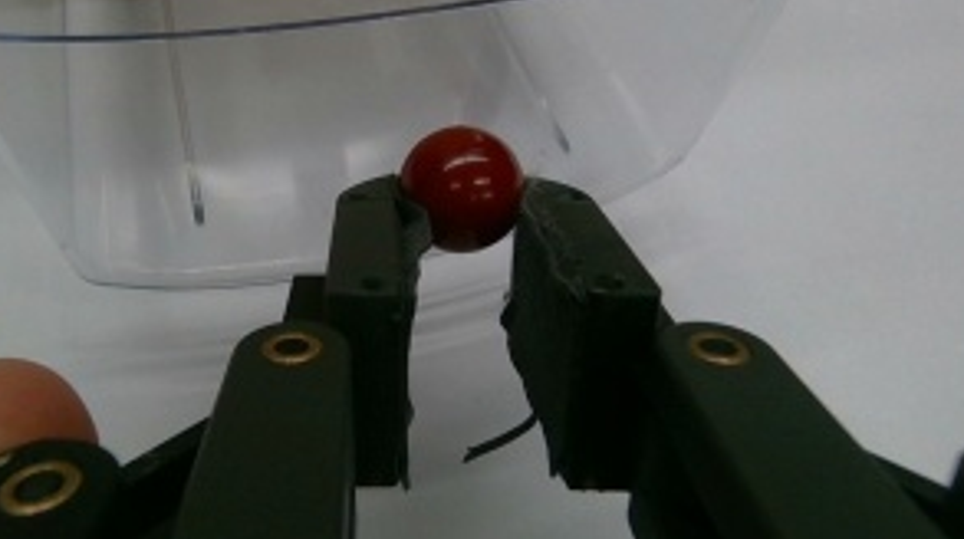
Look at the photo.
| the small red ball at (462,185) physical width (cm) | 1.5 |
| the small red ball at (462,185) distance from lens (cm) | 9.7 |
